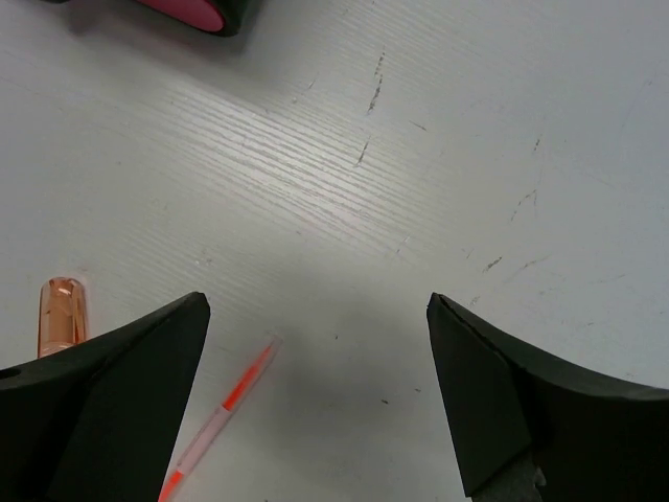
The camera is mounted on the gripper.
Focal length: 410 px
What distance is the spot at (105, 97) from the camera at?
(A) 0.15 m
(B) 0.24 m
Answer:
(B)
The spot at (514, 287) is how far from the camera?
(A) 0.06 m
(B) 0.12 m
(C) 0.56 m
(D) 0.26 m
Answer:
(D)
How far is the spot at (120, 158) located from the orange-red pen at (214, 424)?
(A) 0.09 m
(B) 0.17 m
Answer:
(B)
Find the distance between the orange-red pen at (214, 424) and the camera.
(A) 0.17 m
(B) 0.25 m
Answer:
(B)
the depth at the spot at (266, 368)?
(A) 0.54 m
(B) 0.25 m
Answer:
(B)
depth of the spot at (441, 182)
(A) 0.09 m
(B) 0.15 m
(C) 0.25 m
(D) 0.44 m
Answer:
(C)
